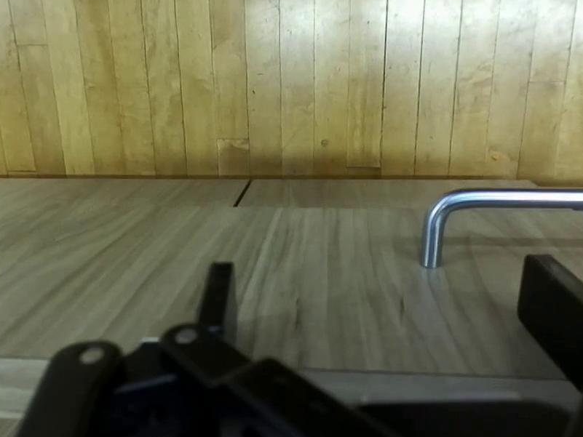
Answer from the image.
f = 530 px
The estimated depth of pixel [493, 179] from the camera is 910 millimeters.
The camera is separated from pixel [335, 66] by 898 millimeters.
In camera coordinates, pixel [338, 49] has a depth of 889 millimeters.
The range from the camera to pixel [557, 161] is 885 millimeters.
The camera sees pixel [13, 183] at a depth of 869 millimeters.
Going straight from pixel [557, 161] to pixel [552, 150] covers 19 millimeters.
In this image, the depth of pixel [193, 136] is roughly 965 millimeters.
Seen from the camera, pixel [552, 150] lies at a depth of 883 millimeters.
